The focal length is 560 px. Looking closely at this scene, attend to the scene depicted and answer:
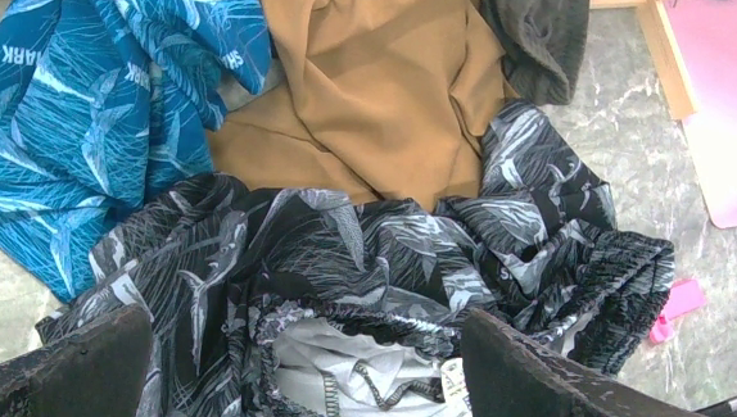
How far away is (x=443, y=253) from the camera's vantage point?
0.364m

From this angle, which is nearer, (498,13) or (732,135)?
(498,13)

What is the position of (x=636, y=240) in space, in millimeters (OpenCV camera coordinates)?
(176, 22, 376)

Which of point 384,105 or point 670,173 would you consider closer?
point 384,105

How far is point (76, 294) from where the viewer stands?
0.971ft

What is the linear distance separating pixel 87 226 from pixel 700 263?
56.4 centimetres

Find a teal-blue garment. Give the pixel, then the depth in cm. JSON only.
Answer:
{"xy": [93, 81], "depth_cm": 28.2}

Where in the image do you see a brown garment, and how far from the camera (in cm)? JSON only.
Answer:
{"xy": [374, 81], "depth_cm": 40.2}

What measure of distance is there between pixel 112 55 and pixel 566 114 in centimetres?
41.1

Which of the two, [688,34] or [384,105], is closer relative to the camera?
[384,105]

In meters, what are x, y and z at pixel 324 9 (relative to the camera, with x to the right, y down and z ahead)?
(-0.030, -0.131, 0.375)

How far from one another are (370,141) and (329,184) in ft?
0.143

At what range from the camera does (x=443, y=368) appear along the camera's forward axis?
34.1 cm

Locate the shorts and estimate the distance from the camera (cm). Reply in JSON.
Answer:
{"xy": [338, 248], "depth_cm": 34.4}

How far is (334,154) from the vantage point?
38.9 cm

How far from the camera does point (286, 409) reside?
0.833 ft

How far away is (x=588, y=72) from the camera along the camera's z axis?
1.886 feet

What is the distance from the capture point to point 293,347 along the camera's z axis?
12.20 inches

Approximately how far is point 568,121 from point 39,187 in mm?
449

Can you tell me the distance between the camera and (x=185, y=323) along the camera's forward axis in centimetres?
27.2
